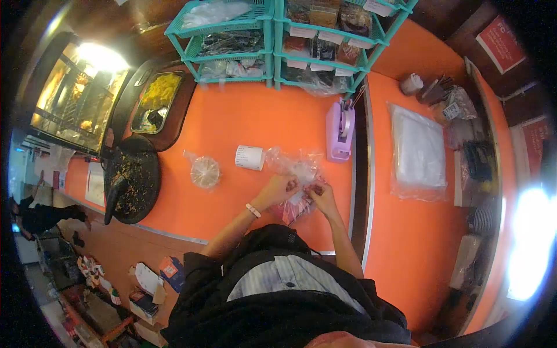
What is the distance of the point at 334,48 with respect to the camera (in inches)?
17.83

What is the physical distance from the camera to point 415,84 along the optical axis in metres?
0.472

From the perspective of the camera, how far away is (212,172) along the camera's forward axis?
473 millimetres

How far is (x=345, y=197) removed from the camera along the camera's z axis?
0.601m

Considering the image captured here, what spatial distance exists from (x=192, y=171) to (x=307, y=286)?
42.7 centimetres

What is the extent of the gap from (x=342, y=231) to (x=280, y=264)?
225mm

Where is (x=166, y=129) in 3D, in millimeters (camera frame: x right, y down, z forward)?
(-430, -190, 544)

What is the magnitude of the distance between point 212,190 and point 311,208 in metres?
0.361

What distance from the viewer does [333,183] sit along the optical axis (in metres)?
0.609

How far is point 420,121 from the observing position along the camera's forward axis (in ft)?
1.663

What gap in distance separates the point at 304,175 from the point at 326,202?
99 mm

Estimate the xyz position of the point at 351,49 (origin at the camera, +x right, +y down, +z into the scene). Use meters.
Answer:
(0.233, -0.438, 0.444)

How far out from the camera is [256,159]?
0.536 m

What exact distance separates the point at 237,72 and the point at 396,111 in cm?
58.7

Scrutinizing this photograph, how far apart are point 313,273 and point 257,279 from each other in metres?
0.091

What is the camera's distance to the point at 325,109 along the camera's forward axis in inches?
24.52

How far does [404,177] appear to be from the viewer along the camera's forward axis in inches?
19.30

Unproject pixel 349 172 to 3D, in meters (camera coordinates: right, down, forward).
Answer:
(0.242, -0.028, 0.609)
